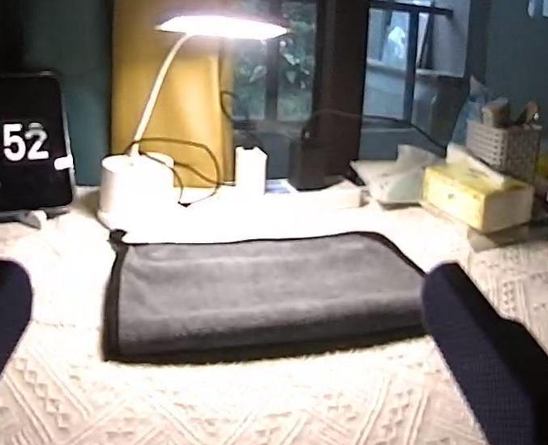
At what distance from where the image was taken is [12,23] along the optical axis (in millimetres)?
541

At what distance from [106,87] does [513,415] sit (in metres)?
0.642

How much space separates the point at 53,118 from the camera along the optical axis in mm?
583

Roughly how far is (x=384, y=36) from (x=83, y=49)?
2.688m

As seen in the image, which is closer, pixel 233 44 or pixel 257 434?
pixel 257 434

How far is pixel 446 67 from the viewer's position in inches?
99.18

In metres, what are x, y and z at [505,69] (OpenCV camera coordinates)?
(1.230, -0.742, 2.315)

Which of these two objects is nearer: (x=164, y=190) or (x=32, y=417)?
(x=32, y=417)

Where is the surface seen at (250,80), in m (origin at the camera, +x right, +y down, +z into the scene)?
(-0.045, -0.285, 0.973)

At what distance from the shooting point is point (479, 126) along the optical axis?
2.402 feet

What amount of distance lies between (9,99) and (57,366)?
1.254 feet

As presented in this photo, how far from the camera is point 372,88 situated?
2.883 metres

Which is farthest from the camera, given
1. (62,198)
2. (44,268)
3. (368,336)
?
(62,198)

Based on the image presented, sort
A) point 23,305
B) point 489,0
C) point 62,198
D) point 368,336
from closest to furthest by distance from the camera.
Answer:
point 23,305
point 368,336
point 62,198
point 489,0

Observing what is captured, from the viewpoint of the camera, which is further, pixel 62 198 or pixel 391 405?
pixel 62 198

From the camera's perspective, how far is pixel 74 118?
627 mm

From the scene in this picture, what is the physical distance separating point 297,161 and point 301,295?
10.53 inches

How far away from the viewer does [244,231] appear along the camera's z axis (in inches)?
24.00

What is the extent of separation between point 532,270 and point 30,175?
2.006ft

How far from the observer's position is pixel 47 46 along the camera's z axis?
1.873 feet

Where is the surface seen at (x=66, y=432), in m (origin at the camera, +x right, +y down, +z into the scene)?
(-0.126, 0.139, 0.278)

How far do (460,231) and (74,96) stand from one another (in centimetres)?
54.2

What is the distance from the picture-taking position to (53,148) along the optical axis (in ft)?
1.900
